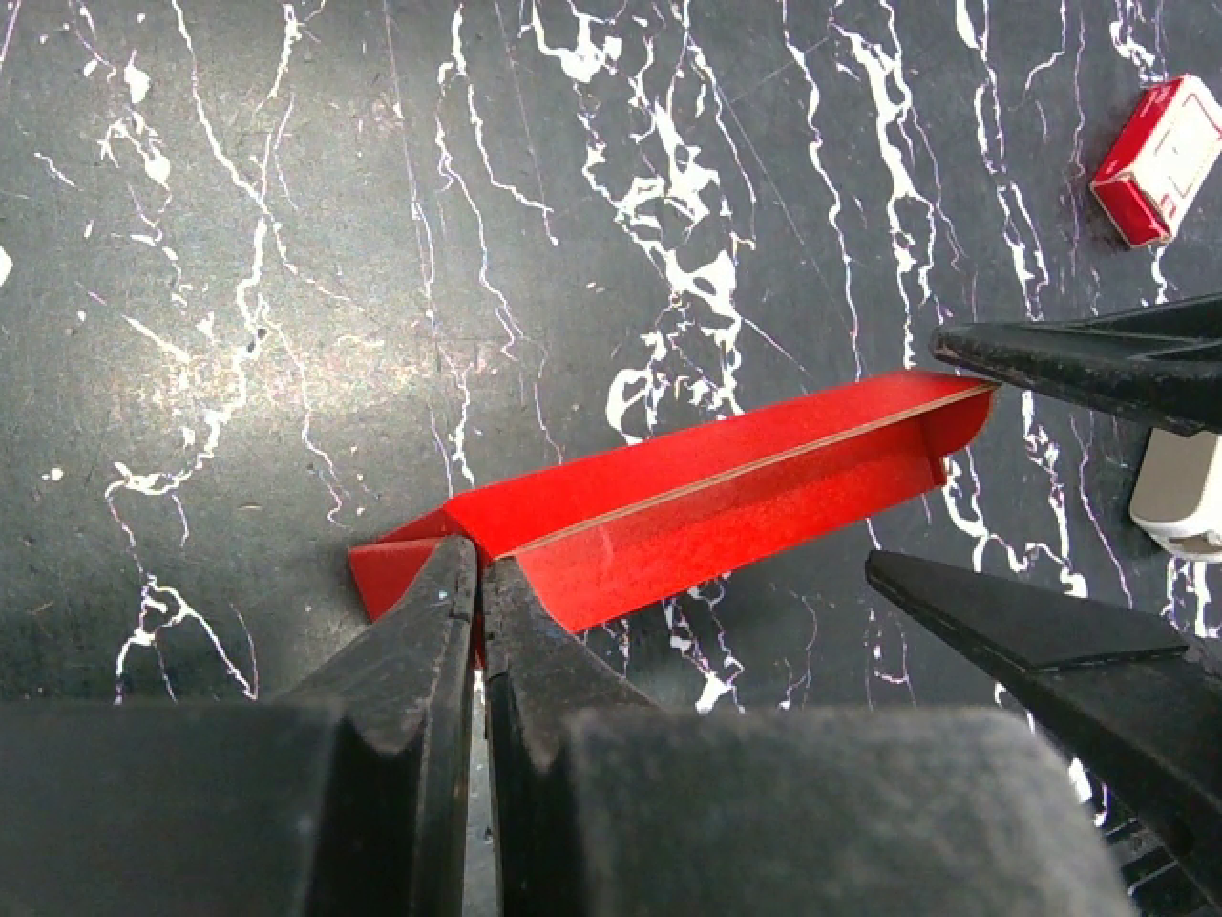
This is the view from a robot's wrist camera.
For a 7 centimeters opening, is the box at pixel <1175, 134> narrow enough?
yes

